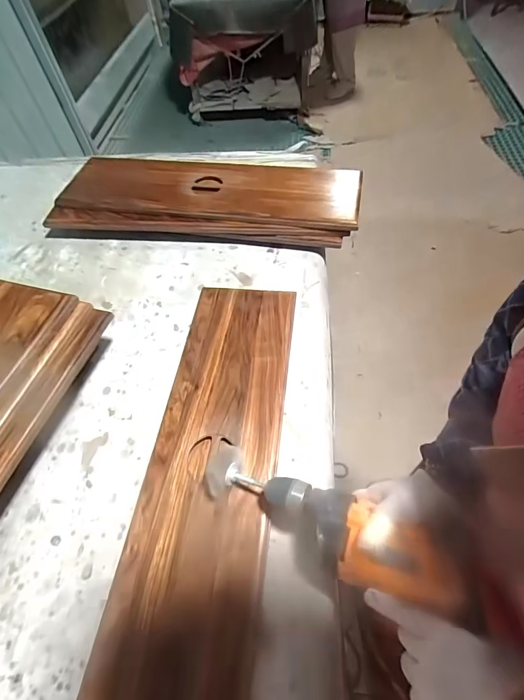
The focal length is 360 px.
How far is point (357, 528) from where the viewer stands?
0.367 m

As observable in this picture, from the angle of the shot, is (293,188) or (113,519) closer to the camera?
(113,519)

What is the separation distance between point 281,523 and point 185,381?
254 mm

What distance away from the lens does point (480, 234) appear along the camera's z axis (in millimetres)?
1815

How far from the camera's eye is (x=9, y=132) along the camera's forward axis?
5.056 ft

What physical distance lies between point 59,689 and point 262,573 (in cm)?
24.9

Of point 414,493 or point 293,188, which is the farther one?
point 293,188

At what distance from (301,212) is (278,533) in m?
0.563

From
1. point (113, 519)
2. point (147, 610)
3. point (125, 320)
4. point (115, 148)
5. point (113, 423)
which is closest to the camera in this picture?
point (147, 610)

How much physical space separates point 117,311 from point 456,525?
61.5 cm

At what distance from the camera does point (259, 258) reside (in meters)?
0.737

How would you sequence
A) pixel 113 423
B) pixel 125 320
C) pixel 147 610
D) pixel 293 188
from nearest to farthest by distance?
pixel 147 610 → pixel 113 423 → pixel 125 320 → pixel 293 188

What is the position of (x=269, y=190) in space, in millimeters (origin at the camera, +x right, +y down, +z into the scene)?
(16, -331, 742)

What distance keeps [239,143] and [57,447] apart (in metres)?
2.481

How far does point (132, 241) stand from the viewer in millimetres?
771

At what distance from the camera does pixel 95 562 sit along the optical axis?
460mm

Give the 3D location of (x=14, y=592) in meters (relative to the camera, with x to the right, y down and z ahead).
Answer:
(-0.302, 0.295, 0.436)

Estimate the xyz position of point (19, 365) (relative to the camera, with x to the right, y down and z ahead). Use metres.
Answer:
(-0.328, 0.021, 0.484)

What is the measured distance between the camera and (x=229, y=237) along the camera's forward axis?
0.743 meters

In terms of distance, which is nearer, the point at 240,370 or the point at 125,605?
the point at 125,605

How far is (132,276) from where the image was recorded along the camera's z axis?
2.344 feet

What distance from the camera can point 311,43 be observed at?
225.0 cm

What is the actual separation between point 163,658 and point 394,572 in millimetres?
266
